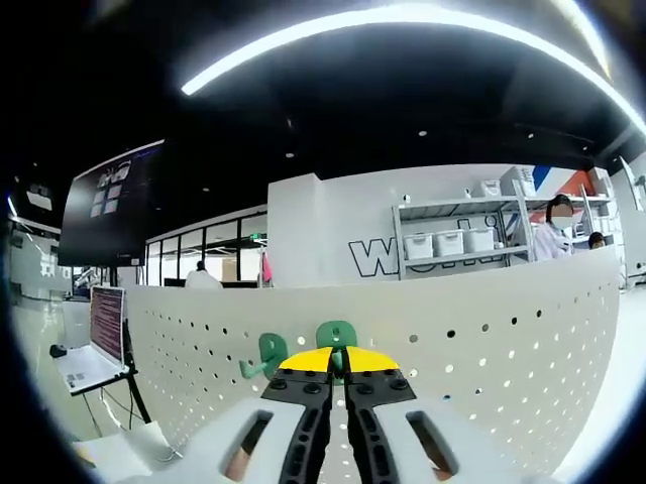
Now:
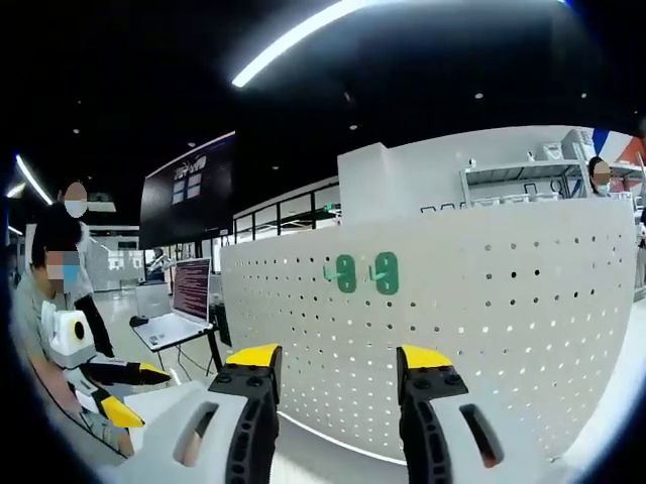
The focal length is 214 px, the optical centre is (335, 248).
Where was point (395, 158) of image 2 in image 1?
[327, 191]
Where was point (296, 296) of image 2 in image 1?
[209, 373]
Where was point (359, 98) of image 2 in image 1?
[301, 126]
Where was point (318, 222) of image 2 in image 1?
[243, 251]
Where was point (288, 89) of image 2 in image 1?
[233, 106]
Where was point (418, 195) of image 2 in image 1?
[348, 229]
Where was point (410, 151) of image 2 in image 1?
[344, 185]
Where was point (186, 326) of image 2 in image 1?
[103, 365]
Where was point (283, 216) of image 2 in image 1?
[208, 241]
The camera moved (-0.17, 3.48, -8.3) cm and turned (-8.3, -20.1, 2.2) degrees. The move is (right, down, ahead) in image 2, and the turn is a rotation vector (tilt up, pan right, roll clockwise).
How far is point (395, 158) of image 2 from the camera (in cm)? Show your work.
Same point in image 1: (327, 191)
Lens distortion: too large to triangulate
Estimated depth ≈ 267.4 cm
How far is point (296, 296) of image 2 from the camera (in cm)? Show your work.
Same point in image 1: (209, 373)
Lens distortion: too large to triangulate
Estimated depth ≈ 29.6 cm
